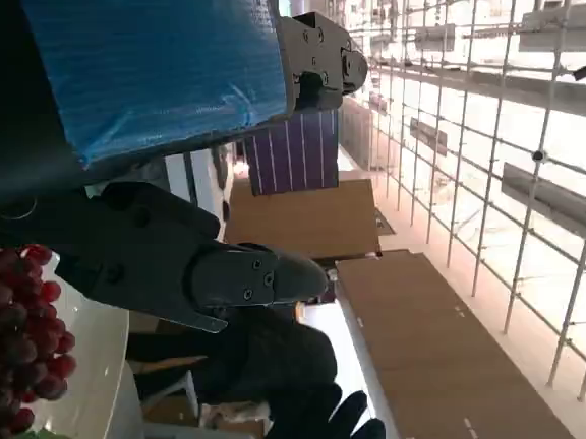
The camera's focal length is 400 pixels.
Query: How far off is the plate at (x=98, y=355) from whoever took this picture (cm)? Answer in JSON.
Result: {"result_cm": 41.8}
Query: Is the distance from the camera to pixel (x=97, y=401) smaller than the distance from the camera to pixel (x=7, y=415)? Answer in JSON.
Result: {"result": false}
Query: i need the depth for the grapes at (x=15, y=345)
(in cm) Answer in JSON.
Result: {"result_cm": 27.9}
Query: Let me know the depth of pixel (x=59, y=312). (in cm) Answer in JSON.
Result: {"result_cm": 39.5}
